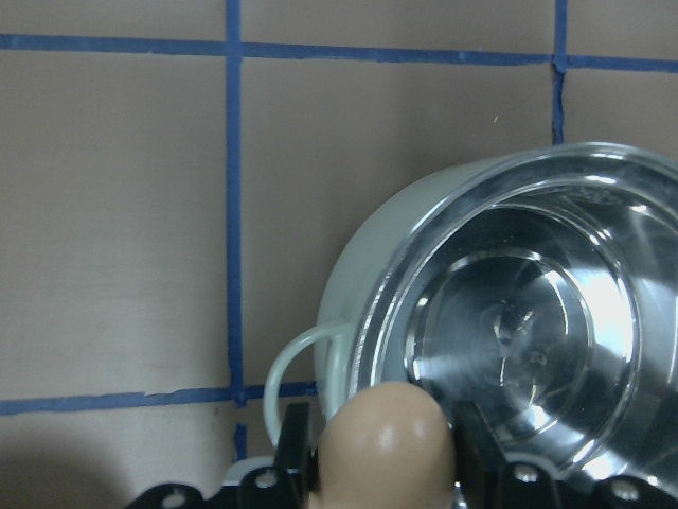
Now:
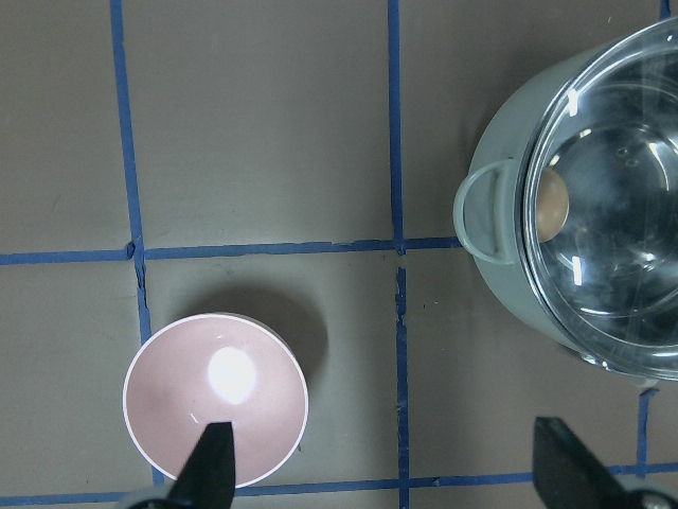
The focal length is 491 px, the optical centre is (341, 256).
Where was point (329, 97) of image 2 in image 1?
[142, 203]
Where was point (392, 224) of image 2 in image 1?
[229, 367]
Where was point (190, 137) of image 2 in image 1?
out of view
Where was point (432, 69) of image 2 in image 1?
[280, 172]
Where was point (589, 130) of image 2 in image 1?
[466, 260]
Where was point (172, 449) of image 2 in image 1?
out of view
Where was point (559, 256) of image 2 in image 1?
hidden
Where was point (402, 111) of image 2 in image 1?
[240, 224]
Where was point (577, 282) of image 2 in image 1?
hidden
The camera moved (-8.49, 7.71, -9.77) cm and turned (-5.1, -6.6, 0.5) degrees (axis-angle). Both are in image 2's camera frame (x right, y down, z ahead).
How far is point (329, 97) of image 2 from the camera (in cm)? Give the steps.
In image 1: (142, 203)
Lens distortion: small
Corrected for the turn = (142, 203) rotated by (5.1, 6.6, -0.5) degrees = (202, 163)
Disparity in x = 202 - 329 = -127 px
Pixels from centre = 202 - 341 = -139 px
Depth = (focal length · move right - pixels from centre · move ahead) / disparity = (491 · (-8.49) - (-139) · (-9.77)) / (-127) = (-4168.59 - 1358.03) / (-127) = -5526.62 / (-127) = 43.5 cm
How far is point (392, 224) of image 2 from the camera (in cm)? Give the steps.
In image 1: (229, 367)
Lens distortion: small
Corrected for the turn = (229, 367) rotated by (5.1, 6.6, -0.5) degrees = (289, 321)
Disparity in x = 289 - 392 = -103 px
Pixels from centre = 289 - 341 = -52 px
Depth = (focal length · move right - pixels from centre · move ahead) / disparity = (491 · (-8.49) - (-52) · (-9.77)) / (-103) = (-4168.59 - 508.04) / (-103) = -4676.63 / (-103) = 45.4 cm
